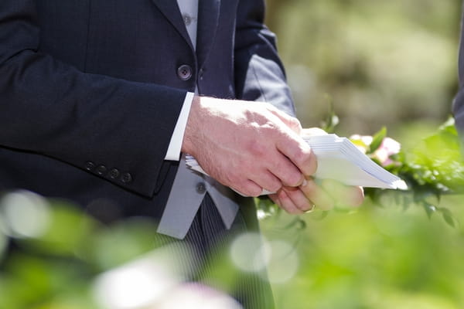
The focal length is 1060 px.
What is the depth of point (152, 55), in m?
1.06
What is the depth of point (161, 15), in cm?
105.3
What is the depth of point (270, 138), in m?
0.97
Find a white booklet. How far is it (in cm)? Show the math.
Location: (340, 164)
Edges: (187, 156), (407, 185)
Size in pixels = sqrt((407 - 187)^2 + (185 - 156)^2) = 222 px
True size: about 20.4 cm
Distance = focal length * true size / size in pixels = 1060 * 20.4 / 222 = 97.4 cm
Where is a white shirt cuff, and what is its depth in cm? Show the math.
Location: (179, 130)
Edges: (171, 160), (190, 92)
Size in pixels = sqrt((190 - 171)^2 + (160 - 92)^2) = 71 px
True size: about 6.7 cm
Distance = focal length * true size / size in pixels = 1060 * 6.7 / 71 = 100.0 cm
